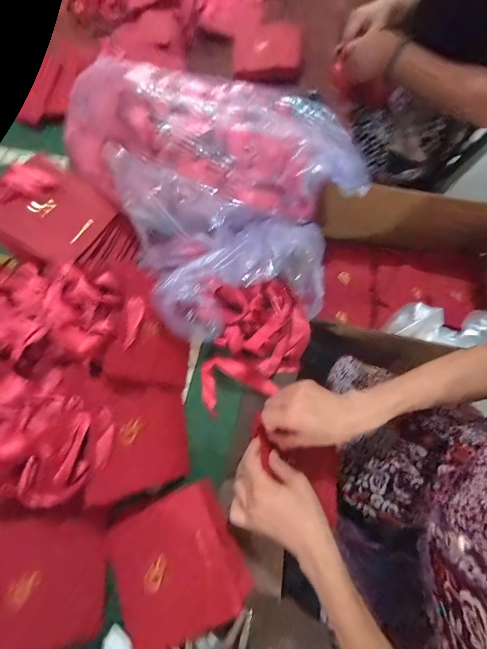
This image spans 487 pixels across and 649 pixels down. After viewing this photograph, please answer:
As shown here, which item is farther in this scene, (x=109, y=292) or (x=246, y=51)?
(x=246, y=51)

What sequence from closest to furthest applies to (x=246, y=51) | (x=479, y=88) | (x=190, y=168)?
(x=190, y=168) → (x=479, y=88) → (x=246, y=51)

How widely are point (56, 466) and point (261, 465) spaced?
0.228 m

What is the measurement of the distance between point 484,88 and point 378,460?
802 millimetres

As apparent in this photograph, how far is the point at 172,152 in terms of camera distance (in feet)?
1.293

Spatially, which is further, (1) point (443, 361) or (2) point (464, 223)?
(2) point (464, 223)

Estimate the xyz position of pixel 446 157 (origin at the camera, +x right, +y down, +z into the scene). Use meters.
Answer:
(0.553, -0.456, 0.773)

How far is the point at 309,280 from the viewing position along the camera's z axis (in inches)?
17.96

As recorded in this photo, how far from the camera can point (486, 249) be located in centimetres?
71.7

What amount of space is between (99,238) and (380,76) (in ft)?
2.513

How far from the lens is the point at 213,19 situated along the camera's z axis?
0.760m

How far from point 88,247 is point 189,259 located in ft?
0.570

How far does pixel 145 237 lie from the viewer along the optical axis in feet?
1.413

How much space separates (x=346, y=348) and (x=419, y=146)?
1.798 feet

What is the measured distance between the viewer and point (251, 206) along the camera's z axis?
1.368ft

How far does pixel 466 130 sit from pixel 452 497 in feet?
2.699

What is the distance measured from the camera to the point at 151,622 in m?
0.338

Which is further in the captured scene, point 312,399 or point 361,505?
point 361,505

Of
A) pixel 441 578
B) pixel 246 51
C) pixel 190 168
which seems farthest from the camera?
pixel 246 51

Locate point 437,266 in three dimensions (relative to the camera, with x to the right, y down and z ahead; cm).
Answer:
(54.2, -16.3, 79.3)

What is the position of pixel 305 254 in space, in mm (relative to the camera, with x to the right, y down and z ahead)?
(99, -110, 448)

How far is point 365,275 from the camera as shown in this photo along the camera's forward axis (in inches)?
31.94

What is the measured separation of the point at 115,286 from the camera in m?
0.363
